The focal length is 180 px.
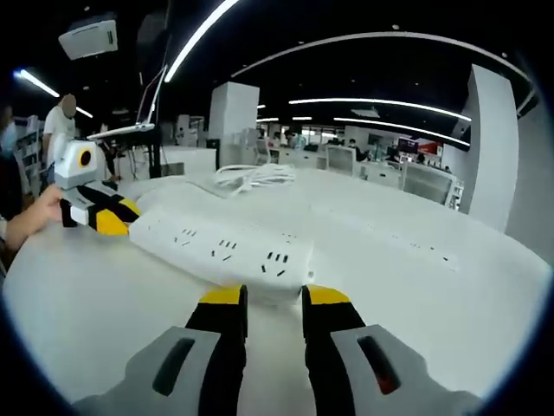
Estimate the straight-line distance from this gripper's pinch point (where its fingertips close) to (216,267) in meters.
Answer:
0.06

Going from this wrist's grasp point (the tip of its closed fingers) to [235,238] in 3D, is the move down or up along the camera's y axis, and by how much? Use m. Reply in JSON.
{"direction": "up", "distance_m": 0.026}

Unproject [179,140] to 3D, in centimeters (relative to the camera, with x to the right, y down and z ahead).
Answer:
(-271.2, -188.5, 444.2)

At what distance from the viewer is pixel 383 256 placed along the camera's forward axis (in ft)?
0.64

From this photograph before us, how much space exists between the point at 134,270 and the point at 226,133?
4.50 m

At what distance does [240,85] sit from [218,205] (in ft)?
16.01

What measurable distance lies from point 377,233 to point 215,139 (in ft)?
15.14

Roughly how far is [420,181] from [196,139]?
17.274 ft

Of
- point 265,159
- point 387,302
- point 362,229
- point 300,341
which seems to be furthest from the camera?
point 265,159

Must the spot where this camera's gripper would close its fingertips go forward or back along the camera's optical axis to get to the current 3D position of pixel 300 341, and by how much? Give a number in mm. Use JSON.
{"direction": "back", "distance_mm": 29}

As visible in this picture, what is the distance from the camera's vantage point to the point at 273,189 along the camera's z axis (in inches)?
17.95

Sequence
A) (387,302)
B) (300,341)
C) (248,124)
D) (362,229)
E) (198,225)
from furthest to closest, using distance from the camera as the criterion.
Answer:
(248,124) > (362,229) > (198,225) > (387,302) > (300,341)

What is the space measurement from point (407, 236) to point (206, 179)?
1.643 feet

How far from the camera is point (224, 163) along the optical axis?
4.22 m

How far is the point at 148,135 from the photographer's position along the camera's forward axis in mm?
558

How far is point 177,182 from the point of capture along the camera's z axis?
18.09 inches

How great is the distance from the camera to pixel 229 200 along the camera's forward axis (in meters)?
0.35

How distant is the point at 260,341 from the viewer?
0.316ft

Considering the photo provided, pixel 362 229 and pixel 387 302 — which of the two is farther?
pixel 362 229

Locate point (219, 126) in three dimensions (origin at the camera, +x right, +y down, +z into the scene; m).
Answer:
(-1.394, -2.000, 4.103)

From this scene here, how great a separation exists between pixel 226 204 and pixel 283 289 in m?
0.23

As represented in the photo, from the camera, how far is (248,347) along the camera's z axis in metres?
0.09

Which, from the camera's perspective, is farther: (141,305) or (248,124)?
(248,124)

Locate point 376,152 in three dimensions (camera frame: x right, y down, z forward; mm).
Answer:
(2631, -1439, 4094)

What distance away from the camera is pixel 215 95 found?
4.12 m

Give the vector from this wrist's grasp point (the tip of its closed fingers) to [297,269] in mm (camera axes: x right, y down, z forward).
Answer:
(6, -7, 8)

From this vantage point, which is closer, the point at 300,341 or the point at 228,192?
the point at 300,341
